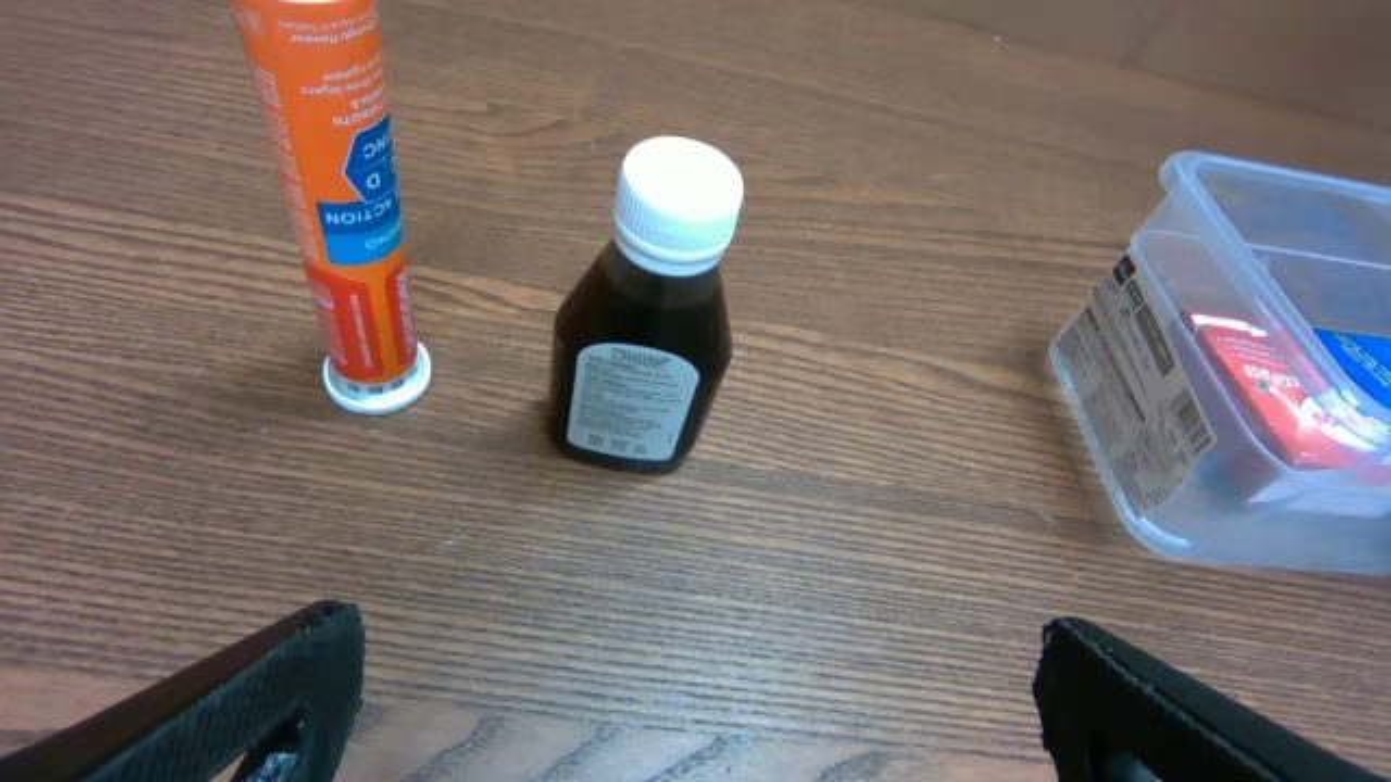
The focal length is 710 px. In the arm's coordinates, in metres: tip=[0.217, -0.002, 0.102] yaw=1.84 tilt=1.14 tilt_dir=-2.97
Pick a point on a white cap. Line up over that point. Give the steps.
White cap: pixel (679, 198)
Spot straight below the gripper: below the picture
Error right in the picture ≈ -0.003 m
Error up in the picture ≈ 0.101 m
Picture right, in the arm's axes = (cos(yaw), sin(yaw)) = (cos(1.84), sin(1.84)) = (-0.266, 0.964)
Picture up, in the arm's axes = (-sin(yaw), cos(yaw)) = (-0.964, -0.266)
Move = error right * picture right + error up * picture up = -0.003 * (-0.266, 0.964) + 0.101 * (-0.964, -0.266) = (-0.097, -0.030) m
Target = tip + move = (0.217, -0.002) + (-0.097, -0.030) = (0.120, -0.032) m
Distance to move = sqrt((-0.097)^2 + (-0.030)^2) = 0.102 m
Lined up to begin with (within 0.02 m)? 0.102 >= 0.02, so no
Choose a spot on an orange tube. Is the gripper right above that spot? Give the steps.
Orange tube: pixel (311, 40)
Spot straight below the gripper: below the picture
Error right in the picture ≈ -0.081 m
Error up in the picture ≈ 0.108 m
Picture right, in the arm's axes = (cos(yaw), sin(yaw)) = (cos(1.84), sin(1.84)) = (-0.266, 0.964)
Picture up, in the arm's axes = (-sin(yaw), cos(yaw)) = (-0.964, -0.266)
Move = error right * picture right + error up * picture up = -0.081 * (-0.266, 0.964) + 0.108 * (-0.964, -0.266) = (-0.083, -0.107) m
Target = tip + move = (0.217, -0.002) + (-0.083, -0.107) = (0.134, -0.109) m
Distance to move = sqrt((-0.083)^2 + (-0.107)^2) = 0.135 m
Lined up (within 0.02 m)? 0.135 >= 0.02, so no
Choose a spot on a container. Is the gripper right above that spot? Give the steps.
Container: pixel (1220, 357)
Spot straight below the gripper: below the picture
Error right in the picture ≈ 0.186 m
Error up in the picture ≈ 0.122 m
Picture right, in the arm's axes = (cos(yaw), sin(yaw)) = (cos(1.84), sin(1.84)) = (-0.266, 0.964)
Picture up, in the arm's axes = (-sin(yaw), cos(yaw)) = (-0.964, -0.266)
Move = error right * picture right + error up * picture up = 0.186 * (-0.266, 0.964) + 0.122 * (-0.964, -0.266) = (-0.167, 0.147) m
Target = tip + move = (0.217, -0.002) + (-0.167, 0.147) = (0.050, 0.145) m
Distance to move = sqrt((-0.167)^2 + 0.147^2) = 0.222 m
Lined up (within 0.02 m)? 0.222 >= 0.02, so no
